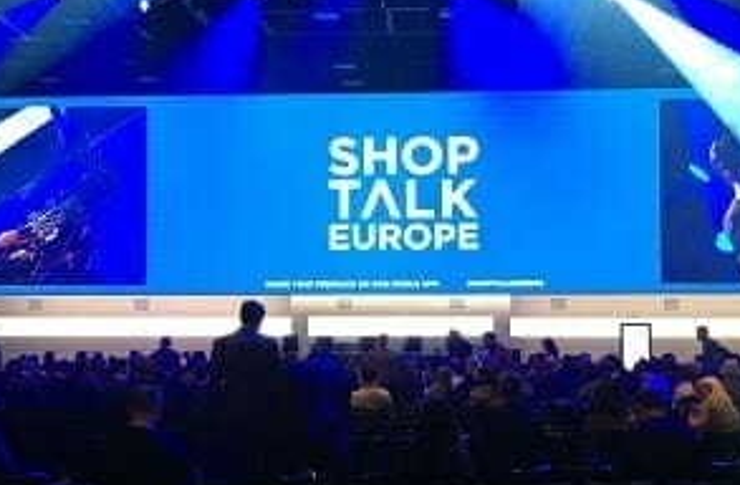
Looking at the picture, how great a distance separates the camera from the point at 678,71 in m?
21.9

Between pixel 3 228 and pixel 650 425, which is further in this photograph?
pixel 3 228

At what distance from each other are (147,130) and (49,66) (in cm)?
339

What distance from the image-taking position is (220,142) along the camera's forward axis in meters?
21.2

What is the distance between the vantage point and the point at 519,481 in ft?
29.5

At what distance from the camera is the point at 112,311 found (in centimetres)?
2193

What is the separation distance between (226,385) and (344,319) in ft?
37.6

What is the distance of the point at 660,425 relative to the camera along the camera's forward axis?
363 inches

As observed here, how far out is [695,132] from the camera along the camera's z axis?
67.8 ft

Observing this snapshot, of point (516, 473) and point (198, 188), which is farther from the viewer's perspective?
point (198, 188)

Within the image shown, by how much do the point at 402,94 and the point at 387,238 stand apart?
211 centimetres

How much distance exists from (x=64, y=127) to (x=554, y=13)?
7.48m

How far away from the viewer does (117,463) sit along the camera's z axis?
28.2ft

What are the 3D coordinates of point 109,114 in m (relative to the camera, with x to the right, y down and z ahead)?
(-3.86, -1.90, 21.39)

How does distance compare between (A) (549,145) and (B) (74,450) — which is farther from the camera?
(A) (549,145)

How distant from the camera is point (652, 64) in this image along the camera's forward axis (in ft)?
73.1

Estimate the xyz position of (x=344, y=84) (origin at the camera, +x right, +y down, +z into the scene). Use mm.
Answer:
(-411, -2578, 23413)

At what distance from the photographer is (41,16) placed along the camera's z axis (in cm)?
2207

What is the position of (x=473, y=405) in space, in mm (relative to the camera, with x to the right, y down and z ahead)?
(832, 1300, 11640)

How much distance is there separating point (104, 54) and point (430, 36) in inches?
209

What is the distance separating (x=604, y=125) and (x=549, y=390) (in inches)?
279
